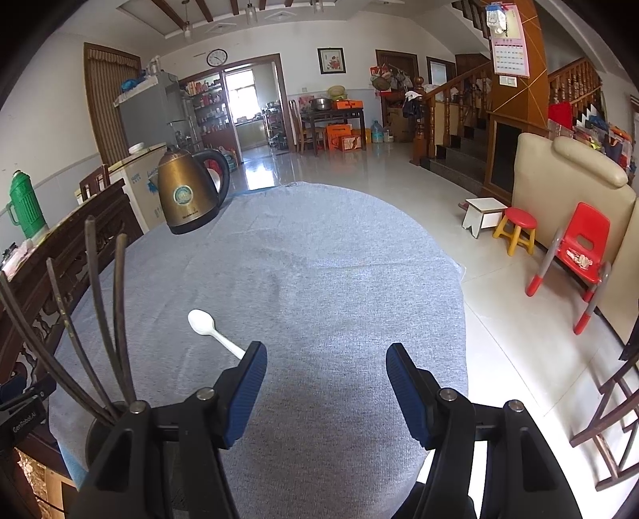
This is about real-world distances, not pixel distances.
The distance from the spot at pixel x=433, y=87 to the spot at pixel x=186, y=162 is 304 centimetres.
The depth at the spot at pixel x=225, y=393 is 7 centimetres.
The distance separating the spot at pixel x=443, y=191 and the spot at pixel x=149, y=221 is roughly 257 centimetres.
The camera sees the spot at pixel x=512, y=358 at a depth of 77 centimetres.
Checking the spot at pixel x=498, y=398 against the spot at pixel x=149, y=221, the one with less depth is the spot at pixel x=498, y=398.
